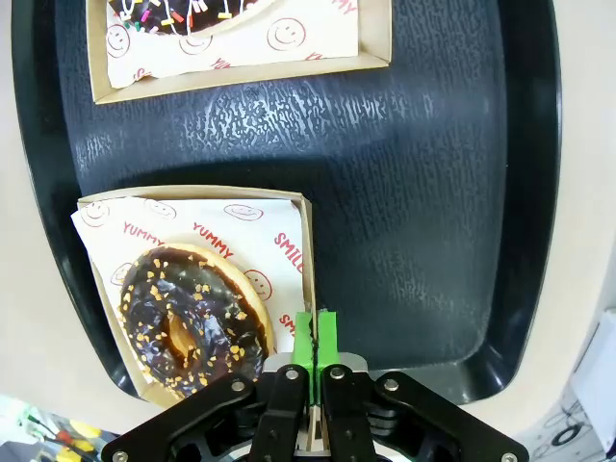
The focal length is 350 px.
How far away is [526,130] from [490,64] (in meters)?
0.038

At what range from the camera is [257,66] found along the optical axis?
0.454 ft

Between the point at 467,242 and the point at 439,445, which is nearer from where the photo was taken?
the point at 439,445

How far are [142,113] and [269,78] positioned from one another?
85 mm

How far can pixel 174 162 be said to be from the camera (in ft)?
0.579

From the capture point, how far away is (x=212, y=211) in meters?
0.149

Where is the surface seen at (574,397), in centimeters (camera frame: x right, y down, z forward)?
(148.5, 88.8, 139.7)

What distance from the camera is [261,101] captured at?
16.1 cm

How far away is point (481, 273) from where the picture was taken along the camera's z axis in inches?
7.41

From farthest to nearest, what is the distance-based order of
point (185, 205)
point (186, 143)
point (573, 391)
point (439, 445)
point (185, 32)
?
point (573, 391)
point (186, 143)
point (185, 205)
point (185, 32)
point (439, 445)

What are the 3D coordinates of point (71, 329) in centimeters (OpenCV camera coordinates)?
(-20.8, 8.0, 25.0)

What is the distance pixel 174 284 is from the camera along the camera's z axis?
15.2cm

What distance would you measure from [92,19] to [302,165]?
0.129 m

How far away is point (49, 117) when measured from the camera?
16.2 centimetres

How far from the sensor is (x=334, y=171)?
6.79 inches

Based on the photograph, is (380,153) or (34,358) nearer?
(380,153)

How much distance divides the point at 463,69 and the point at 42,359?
43.6 cm
